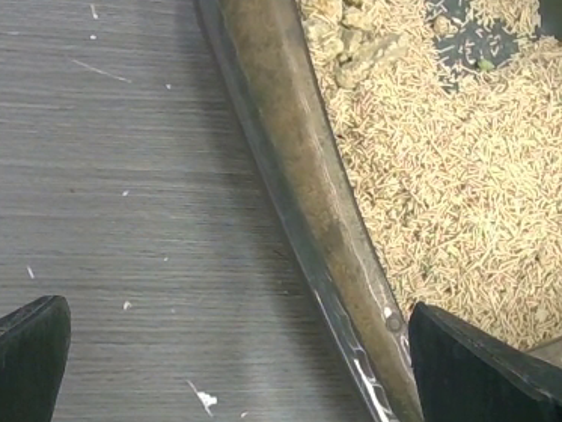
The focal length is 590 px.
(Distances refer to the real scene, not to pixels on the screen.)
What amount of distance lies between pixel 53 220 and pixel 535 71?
1.047 ft

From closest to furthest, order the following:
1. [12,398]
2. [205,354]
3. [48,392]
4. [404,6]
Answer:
[12,398] < [48,392] < [205,354] < [404,6]

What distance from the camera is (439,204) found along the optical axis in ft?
1.148

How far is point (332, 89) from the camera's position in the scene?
1.156 ft

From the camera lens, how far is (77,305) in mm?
318

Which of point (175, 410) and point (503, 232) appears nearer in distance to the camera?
point (175, 410)

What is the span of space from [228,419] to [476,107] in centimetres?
24.6

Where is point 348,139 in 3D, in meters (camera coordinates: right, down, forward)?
(0.039, -0.042, 0.352)

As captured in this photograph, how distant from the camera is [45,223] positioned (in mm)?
326

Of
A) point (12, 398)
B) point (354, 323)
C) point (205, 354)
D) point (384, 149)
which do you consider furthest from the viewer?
point (384, 149)

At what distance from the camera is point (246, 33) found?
0.940ft

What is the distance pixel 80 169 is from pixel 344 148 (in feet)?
0.508

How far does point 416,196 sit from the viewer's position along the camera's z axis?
34.7 centimetres

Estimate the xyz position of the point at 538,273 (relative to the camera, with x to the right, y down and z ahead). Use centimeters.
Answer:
(15.4, 3.8, 35.7)

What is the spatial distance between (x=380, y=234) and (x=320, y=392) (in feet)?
0.318

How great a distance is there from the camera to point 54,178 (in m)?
0.333

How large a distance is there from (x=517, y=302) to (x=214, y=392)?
0.607ft

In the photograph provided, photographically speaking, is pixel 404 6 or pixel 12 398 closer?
pixel 12 398

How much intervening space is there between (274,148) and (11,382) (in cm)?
19.6

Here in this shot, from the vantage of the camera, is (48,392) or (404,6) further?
(404,6)

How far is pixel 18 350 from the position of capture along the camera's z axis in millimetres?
111

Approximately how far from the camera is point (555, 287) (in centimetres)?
35.7

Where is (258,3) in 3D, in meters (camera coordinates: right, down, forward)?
(-0.011, -0.095, 0.276)
